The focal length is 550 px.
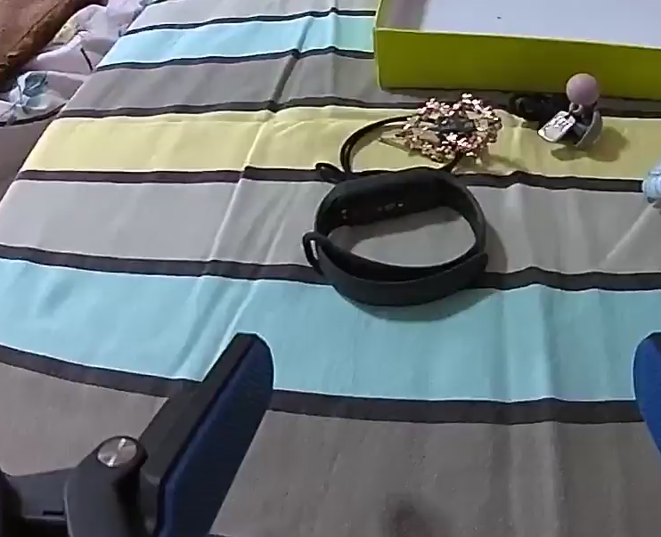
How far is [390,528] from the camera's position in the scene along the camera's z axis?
14.4 centimetres

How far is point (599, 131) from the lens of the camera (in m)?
0.22

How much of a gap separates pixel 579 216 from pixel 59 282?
0.22m

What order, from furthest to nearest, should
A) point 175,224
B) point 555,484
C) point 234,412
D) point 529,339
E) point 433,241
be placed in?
point 175,224 > point 433,241 > point 529,339 > point 555,484 > point 234,412

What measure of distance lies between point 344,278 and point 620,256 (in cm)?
10.3

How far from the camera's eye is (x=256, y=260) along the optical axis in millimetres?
213

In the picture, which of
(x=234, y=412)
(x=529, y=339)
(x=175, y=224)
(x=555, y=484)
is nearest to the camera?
(x=234, y=412)

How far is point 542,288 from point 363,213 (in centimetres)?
7.4

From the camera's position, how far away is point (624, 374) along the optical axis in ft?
0.52

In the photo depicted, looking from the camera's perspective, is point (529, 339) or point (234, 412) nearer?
point (234, 412)

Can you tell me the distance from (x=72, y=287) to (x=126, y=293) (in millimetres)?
30

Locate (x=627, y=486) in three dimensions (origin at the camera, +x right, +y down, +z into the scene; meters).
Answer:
(0.082, 0.068, 0.135)

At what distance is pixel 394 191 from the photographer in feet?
0.68

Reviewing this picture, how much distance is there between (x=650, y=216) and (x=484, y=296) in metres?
0.08

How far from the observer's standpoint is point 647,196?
200 millimetres

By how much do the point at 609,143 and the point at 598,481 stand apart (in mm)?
155

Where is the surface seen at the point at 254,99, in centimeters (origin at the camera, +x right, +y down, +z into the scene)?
(-4.3, -8.8, 28.0)

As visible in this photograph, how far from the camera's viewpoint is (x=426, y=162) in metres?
0.23

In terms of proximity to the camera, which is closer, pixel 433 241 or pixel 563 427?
pixel 563 427

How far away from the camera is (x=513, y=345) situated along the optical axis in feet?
0.56

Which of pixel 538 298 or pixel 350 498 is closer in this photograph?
pixel 350 498

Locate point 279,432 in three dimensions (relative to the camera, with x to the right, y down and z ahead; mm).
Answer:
(-18, 51, 168)

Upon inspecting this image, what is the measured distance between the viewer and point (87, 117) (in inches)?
11.74
